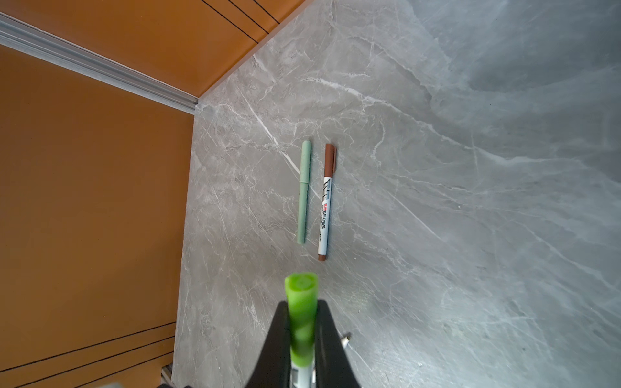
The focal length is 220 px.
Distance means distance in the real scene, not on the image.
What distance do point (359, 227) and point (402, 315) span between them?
89mm

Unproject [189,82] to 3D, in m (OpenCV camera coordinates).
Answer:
(-0.327, -0.287, 0.626)

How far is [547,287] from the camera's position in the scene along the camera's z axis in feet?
0.500

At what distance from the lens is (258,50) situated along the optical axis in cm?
45.2

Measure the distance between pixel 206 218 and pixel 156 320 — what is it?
322mm

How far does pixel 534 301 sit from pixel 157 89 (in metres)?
0.821

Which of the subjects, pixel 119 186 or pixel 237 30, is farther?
pixel 119 186

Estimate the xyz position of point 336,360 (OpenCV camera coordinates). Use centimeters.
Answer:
(1.0, 4.7, 6.3)

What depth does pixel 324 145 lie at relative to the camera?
0.996 ft

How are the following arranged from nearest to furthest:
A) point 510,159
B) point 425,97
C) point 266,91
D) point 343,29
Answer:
point 510,159 → point 425,97 → point 343,29 → point 266,91

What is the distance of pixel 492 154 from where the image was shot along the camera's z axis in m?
0.180

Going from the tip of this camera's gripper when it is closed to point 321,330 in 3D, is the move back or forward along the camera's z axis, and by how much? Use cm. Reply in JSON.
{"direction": "back", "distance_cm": 2.0}

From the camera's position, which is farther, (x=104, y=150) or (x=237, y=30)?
(x=104, y=150)

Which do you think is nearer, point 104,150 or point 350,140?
point 350,140

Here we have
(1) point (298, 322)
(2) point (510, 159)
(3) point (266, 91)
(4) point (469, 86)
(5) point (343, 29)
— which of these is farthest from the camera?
(3) point (266, 91)

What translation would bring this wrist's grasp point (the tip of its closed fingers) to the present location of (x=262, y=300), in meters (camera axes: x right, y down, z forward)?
(-0.068, 0.117, 0.257)

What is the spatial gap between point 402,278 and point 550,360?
0.101 m

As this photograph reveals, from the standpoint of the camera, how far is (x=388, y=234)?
22.9cm

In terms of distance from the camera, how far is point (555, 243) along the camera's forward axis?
15.2 cm

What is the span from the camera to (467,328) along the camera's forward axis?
17.8 centimetres

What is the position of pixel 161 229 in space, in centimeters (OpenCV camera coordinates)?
(-39.9, 10.6, 61.2)

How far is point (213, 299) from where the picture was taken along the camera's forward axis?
45.3 cm

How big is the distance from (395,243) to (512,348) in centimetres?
10.5

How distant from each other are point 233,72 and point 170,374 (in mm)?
741

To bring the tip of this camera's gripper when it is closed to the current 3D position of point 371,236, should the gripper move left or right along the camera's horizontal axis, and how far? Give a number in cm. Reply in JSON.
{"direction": "right", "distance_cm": 7.5}

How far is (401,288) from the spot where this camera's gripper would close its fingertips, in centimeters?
15.9

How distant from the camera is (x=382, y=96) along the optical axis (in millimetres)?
253
